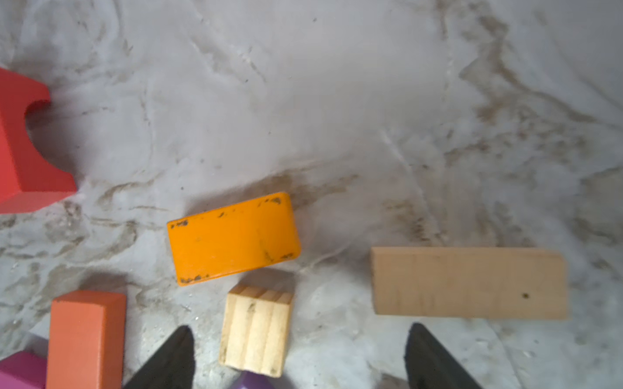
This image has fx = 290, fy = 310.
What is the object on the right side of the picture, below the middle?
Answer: It is a long, plain tan rectangular block.
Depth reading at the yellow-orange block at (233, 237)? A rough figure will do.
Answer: approximately 13 cm
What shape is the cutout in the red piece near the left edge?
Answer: A rounded arch
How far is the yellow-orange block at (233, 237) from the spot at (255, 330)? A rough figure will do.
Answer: approximately 4 cm
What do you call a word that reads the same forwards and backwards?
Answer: It is called a palindrome.
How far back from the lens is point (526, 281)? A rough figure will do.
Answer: approximately 12 cm
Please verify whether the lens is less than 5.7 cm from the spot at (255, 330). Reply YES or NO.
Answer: NO
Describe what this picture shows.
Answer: Several colored and plain blocks are spread out on a marbled grey and white surface, with blurry dark shapes along the bottom edge.
